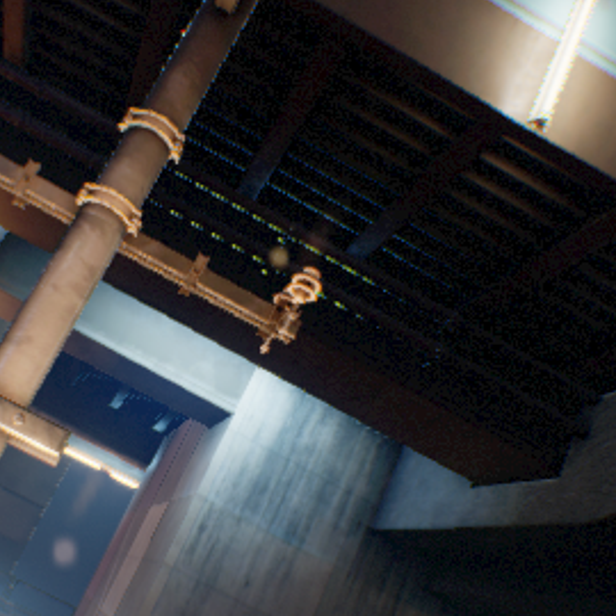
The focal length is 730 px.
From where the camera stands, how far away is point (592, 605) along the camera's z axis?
433 inches

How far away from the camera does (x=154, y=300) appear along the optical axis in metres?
11.3

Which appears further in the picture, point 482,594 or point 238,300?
point 482,594

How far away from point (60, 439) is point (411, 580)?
1427cm

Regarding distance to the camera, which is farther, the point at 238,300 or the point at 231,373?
the point at 231,373

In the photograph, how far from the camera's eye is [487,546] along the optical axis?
41.4ft

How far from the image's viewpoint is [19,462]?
42652 millimetres

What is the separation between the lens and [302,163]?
9.89 m

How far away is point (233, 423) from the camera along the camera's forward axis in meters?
14.9

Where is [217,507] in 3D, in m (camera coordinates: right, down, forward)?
(-1.87, 4.06, 14.26)

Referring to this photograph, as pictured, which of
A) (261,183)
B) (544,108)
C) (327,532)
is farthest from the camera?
(327,532)

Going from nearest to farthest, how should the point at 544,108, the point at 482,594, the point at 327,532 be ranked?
1. the point at 544,108
2. the point at 482,594
3. the point at 327,532

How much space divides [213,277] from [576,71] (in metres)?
6.40

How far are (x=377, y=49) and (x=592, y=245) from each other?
10.9 feet

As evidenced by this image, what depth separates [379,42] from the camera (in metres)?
7.50

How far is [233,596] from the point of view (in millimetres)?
13838

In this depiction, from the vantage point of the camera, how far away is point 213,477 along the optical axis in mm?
14405

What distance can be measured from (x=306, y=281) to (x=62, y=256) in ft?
3.29

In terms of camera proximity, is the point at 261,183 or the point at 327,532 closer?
the point at 261,183

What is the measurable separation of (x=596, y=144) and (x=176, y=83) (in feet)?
19.9

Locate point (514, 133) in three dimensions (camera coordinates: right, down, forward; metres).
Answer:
(1.94, -1.66, 7.91)

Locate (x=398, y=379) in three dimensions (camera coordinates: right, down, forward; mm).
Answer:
(1160, 1055, 10422)

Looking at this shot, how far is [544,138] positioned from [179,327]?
358 inches
